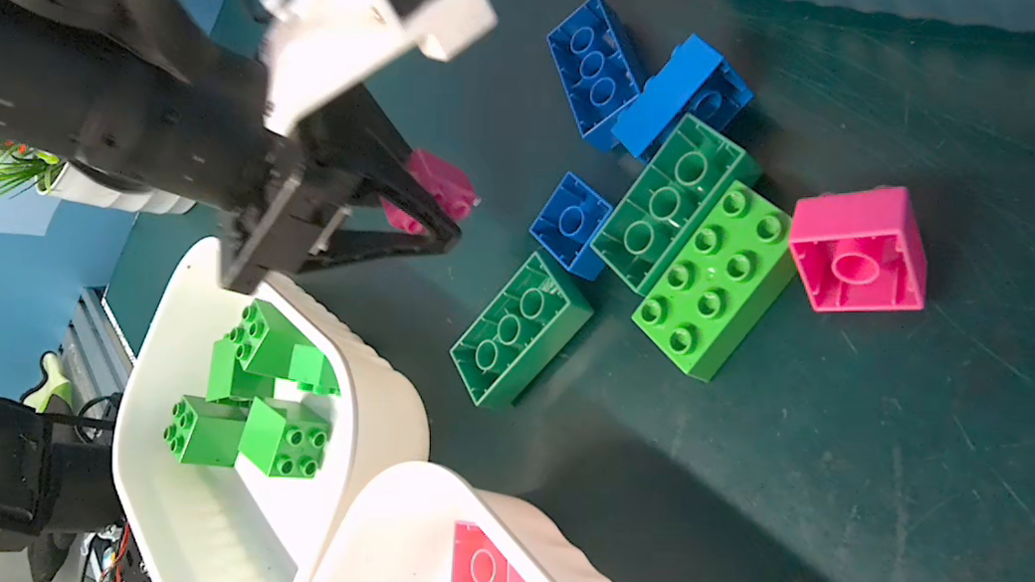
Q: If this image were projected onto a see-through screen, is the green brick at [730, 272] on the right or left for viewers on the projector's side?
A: right
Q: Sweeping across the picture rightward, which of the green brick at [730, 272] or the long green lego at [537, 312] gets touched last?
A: the green brick
